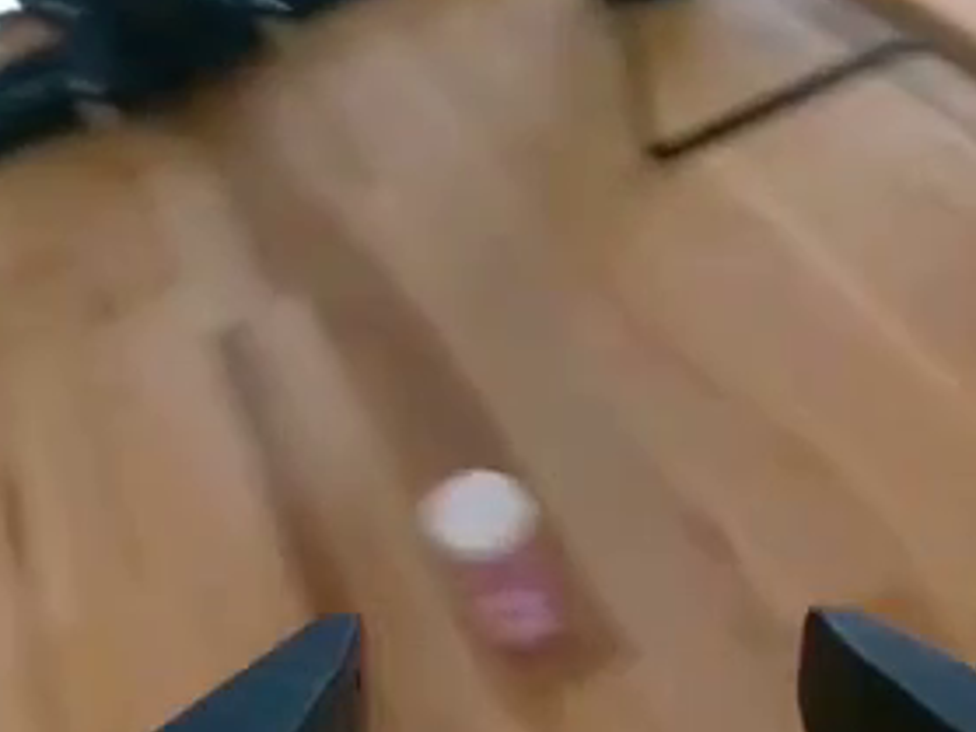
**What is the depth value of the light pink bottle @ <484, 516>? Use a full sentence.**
The estimated depth of the light pink bottle @ <484, 516> from the camera is 314mm.

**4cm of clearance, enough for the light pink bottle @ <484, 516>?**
yes

